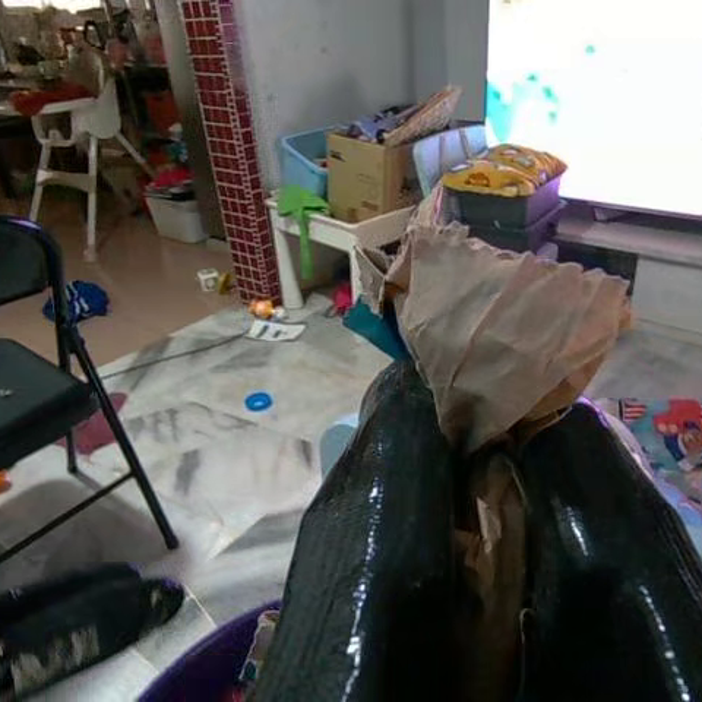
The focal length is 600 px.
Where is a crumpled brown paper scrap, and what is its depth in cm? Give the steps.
Location: (503, 329)
Opposite edges: (411, 355), (601, 272)
Apparent span = sqrt((601 - 411)^2 + (355 - 272)^2) = 207 px
Physical span ≈ 2.5 cm
Distance from the camera = focal length * physical span / apparent span = 600 * 2.5 / 207 = 7.2 cm
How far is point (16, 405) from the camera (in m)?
1.001
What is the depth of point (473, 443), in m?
0.069
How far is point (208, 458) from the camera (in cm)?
144.5
